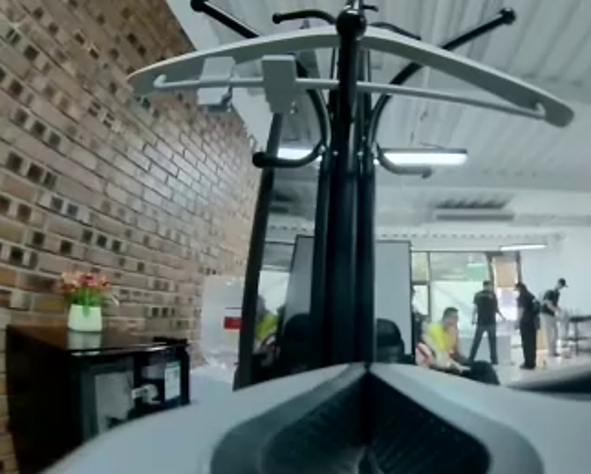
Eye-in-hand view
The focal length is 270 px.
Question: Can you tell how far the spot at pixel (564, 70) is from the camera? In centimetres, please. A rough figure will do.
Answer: Somewhere near 117 centimetres.

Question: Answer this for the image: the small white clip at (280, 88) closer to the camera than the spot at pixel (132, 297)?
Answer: yes

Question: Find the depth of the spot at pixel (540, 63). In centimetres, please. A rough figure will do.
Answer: Maybe 121 centimetres.

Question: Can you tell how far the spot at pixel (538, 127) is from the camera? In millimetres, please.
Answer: Its depth is about 1778 millimetres.

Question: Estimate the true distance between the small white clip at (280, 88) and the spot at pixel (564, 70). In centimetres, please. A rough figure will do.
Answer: Just about 232 centimetres.

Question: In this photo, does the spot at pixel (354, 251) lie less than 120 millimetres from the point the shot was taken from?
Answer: no

